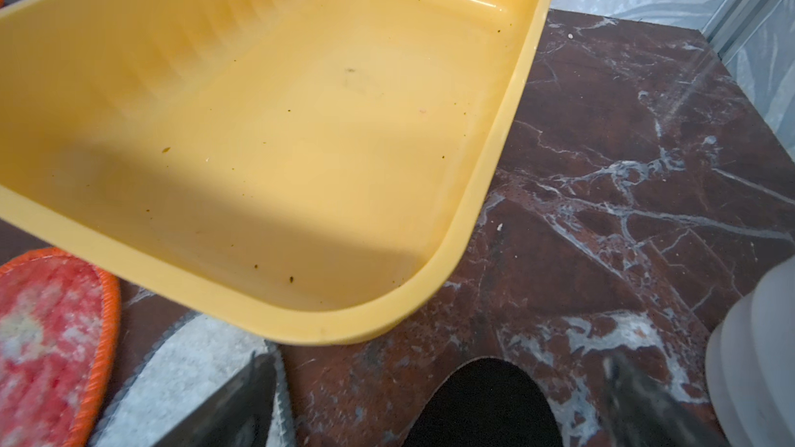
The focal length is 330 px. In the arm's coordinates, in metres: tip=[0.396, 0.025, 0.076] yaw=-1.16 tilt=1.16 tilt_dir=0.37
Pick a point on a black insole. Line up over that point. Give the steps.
Black insole: pixel (480, 420)
Where the gripper would land: (425, 404)
Gap right in the picture ≈ 0.024 m
Gap up in the picture ≈ -0.005 m
Picture right, in the arm's axes = (cos(yaw), sin(yaw)) = (cos(-1.16), sin(-1.16)) = (0.399, -0.917)
Picture up, in the arm's axes = (-sin(yaw), cos(yaw)) = (0.917, 0.399)
Move = gap right × picture right + gap up × picture up = 0.024 × (0.399, -0.917) + (-0.005) × (0.917, 0.399) = (0.005, -0.024) m
Target = tip + move = (0.396, 0.025) + (0.005, -0.024) = (0.401, 0.001) m
Length of the move = √(0.005² + (-0.024)²) = 0.025 m
Lined up to begin with (within 0.02 m)? 0.025 ≥ 0.02, so no
